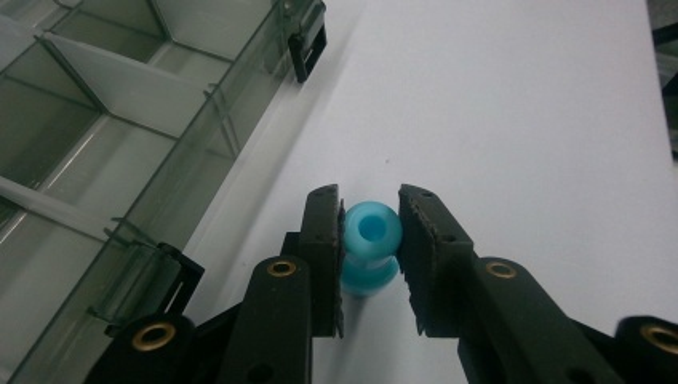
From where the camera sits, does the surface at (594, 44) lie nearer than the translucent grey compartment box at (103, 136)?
No.

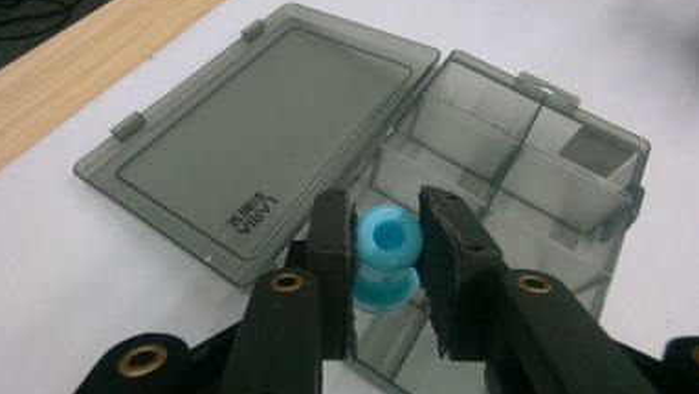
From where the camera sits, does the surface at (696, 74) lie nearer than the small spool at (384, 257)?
No.

